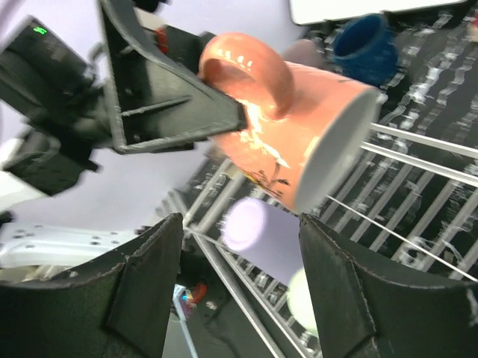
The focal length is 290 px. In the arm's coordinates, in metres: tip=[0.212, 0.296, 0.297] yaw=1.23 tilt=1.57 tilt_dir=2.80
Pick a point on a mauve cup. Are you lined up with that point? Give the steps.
Mauve cup: at (259, 231)
Going straight down, the gripper lands at: (410, 326)
Error right in the image: about -0.067 m
Error up in the image: about 0.066 m
Image right, in the arm's axes = (cos(yaw), sin(yaw)) = (cos(1.23), sin(1.23)) = (0.334, 0.942)
Image up, in the arm's axes = (-sin(yaw), cos(yaw)) = (-0.942, 0.334)
Move = error right * image right + error up * image up = -0.067 * (0.334, 0.942) + 0.066 * (-0.942, 0.334) = (-0.085, -0.041) m
New position = tip + move = (0.212, 0.296) + (-0.085, -0.041) = (0.127, 0.255) m
Distance to move = sqrt((-0.085)^2 + (-0.041)^2) = 0.094 m
Lined up (within 0.02 m)? 0.094 >= 0.02, so no
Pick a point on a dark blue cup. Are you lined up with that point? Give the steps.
Dark blue cup: at (366, 52)
Going straight down, the gripper lands at: (410, 326)
Error right in the image: about 0.092 m (measured parallel to the ground, though from here the point appears left of the landing spot)
Error up in the image: about 0.355 m
Image right, in the arm's axes = (cos(yaw), sin(yaw)) = (cos(1.23), sin(1.23)) = (0.334, 0.942)
Image up, in the arm's axes = (-sin(yaw), cos(yaw)) = (-0.942, 0.334)
Move = error right * image right + error up * image up = 0.092 * (0.334, 0.942) + 0.355 * (-0.942, 0.334) = (-0.304, 0.205) m
New position = tip + move = (0.212, 0.296) + (-0.304, 0.205) = (-0.092, 0.501) m
Distance to move = sqrt((-0.304)^2 + 0.205^2) = 0.367 m
Lined up (within 0.02 m)? 0.367 >= 0.02, so no
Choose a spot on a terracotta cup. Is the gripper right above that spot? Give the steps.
Terracotta cup: at (311, 115)
Going straight down, the gripper lands at: (410, 326)
Error right in the image: about 0.054 m (measured parallel to the ground, though from here the point appears left of the landing spot)
Error up in the image: about 0.031 m
Image right, in the arm's axes = (cos(yaw), sin(yaw)) = (cos(1.23), sin(1.23)) = (0.334, 0.942)
Image up, in the arm's axes = (-sin(yaw), cos(yaw)) = (-0.942, 0.334)
Move = error right * image right + error up * image up = 0.054 * (0.334, 0.942) + 0.031 * (-0.942, 0.334) = (-0.011, 0.061) m
New position = tip + move = (0.212, 0.296) + (-0.011, 0.061) = (0.201, 0.357) m
Distance to move = sqrt((-0.011)^2 + 0.061^2) = 0.062 m
Lined up (within 0.02 m)? 0.062 >= 0.02, so no
